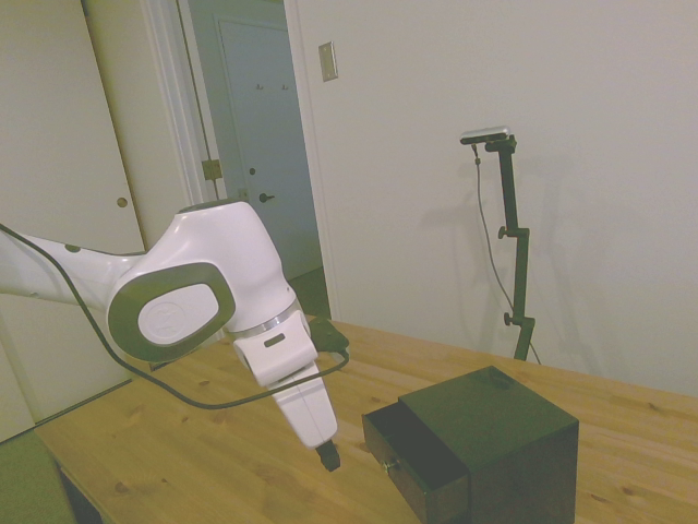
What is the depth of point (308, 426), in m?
0.41
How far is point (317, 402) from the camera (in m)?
0.41
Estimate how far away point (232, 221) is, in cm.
41.5
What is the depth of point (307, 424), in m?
0.41
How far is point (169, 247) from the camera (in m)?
0.40
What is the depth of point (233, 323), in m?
0.44
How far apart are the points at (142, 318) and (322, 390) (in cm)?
17.6
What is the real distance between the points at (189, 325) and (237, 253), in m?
0.08
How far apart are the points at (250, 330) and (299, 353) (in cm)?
6.2
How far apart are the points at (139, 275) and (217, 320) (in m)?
0.08
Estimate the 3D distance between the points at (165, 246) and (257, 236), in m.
0.09
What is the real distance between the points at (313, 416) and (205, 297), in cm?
15.2
